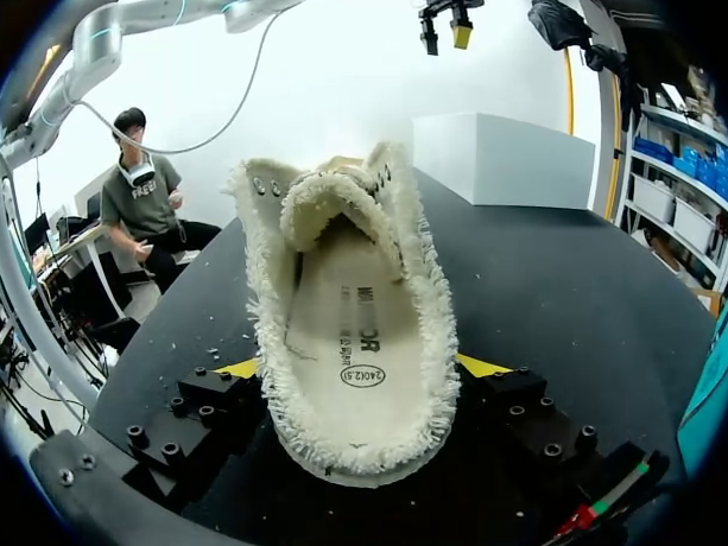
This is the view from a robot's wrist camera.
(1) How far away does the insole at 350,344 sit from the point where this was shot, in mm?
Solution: 107 millimeters.
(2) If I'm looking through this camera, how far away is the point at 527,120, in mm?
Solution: 1195 millimeters.
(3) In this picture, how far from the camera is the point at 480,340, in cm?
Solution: 13.4 centimeters.
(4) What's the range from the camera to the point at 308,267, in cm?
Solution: 14.3 centimeters.
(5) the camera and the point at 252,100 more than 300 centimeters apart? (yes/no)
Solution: No.
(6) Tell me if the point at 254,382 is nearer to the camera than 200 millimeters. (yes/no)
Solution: Yes.
